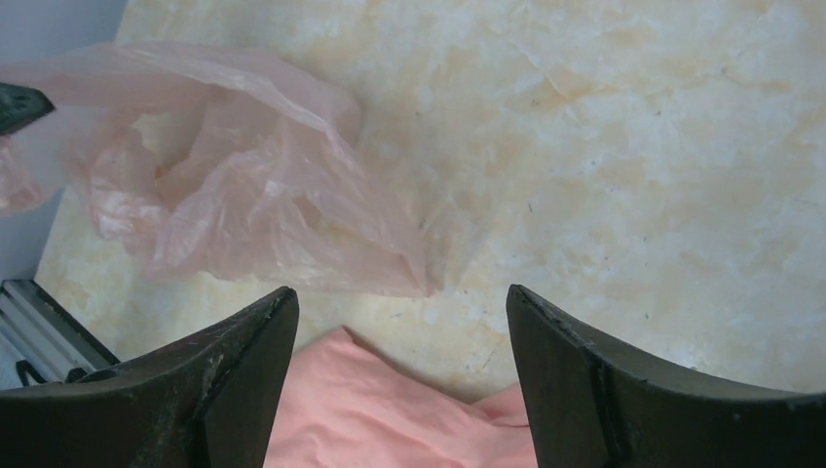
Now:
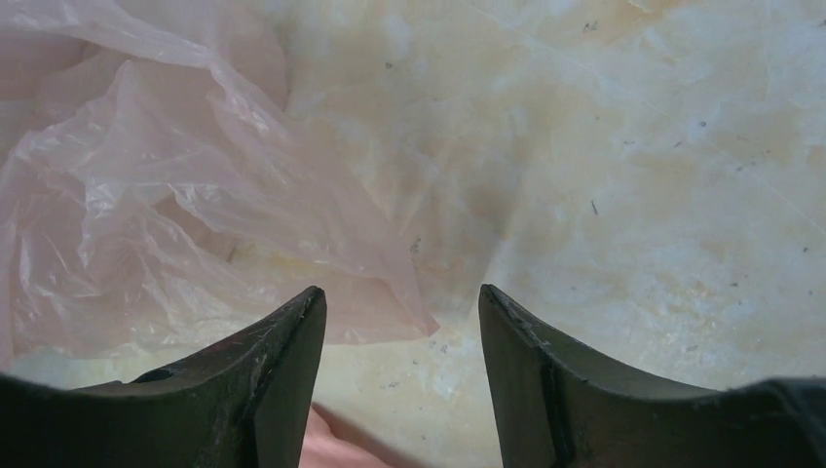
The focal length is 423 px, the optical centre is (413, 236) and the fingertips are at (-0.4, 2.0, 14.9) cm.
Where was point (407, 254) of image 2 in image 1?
[417, 235]
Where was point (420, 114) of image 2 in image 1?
[433, 144]
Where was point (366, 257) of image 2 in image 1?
[396, 240]
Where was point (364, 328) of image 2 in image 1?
[389, 286]
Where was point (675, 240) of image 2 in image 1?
[575, 230]
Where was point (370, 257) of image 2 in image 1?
[398, 240]
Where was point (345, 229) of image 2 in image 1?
[386, 223]
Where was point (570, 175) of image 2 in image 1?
[517, 187]
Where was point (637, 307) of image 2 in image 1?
[551, 270]
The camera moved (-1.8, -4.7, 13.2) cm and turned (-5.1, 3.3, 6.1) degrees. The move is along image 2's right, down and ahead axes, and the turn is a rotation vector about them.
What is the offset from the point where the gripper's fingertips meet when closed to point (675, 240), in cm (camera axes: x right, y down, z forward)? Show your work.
In image 1: (575, 230)
Lens distortion: small
Without the rotation = (575, 230) rotated by (5.1, -3.3, -6.1) degrees = (545, 177)
Parallax in x = 545 - 675 = -130 px
Pixels from centre = 545 - 413 = 132 px
Depth = (focal length × move right - pixels from centre × move ahead) / parallax = (423 × (-1.8) - 132 × 13.2) / (-130) = (-761.4 - 1742.4) / (-130) = -2503.8 / (-130) = 19.3 cm
Right of the camera = (x - centre x) × depth / focal length = (675 - 413) × 19.3 / 423 = 12.0 cm
Down from the camera = (y - centre y) × depth / focal length = (240 - 236) × 19.3 / 423 = 0.2 cm
From the fingertips = (right, down, depth) - fingertips = (12.0, 0.2, 19.3) - (-0.4, 2.0, 14.9) = (12.4, -1.8, 4.4) cm
Would closing now pinch that exact spot? no
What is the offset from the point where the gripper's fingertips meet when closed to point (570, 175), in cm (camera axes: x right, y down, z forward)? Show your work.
In image 1: (517, 187)
Lens distortion: small
Without the rotation = (517, 187) rotated by (5.1, -3.3, -6.1) degrees = (485, 140)
Parallax in x = 485 - 570 = -85 px
Pixels from centre = 485 - 413 = 72 px
Depth = (focal length × move right - pixels from centre × move ahead) / parallax = (423 × (-1.8) - 72 × 13.2) / (-85) = (-761.4 - 950.4) / (-85) = -1711.8 / (-85) = 20.1 cm
Right of the camera = (x - centre x) × depth / focal length = (570 - 413) × 20.1 / 423 = 7.5 cm
Down from the camera = (y - centre y) × depth / focal length = (175 - 236) × 20.1 / 423 = -2.9 cm
From the fingertips = (right, down, depth) - fingertips = (7.5, -2.9, 20.1) - (-0.4, 2.0, 14.9) = (7.9, -4.9, 5.2) cm
Would closing now pinch that exact spot? no
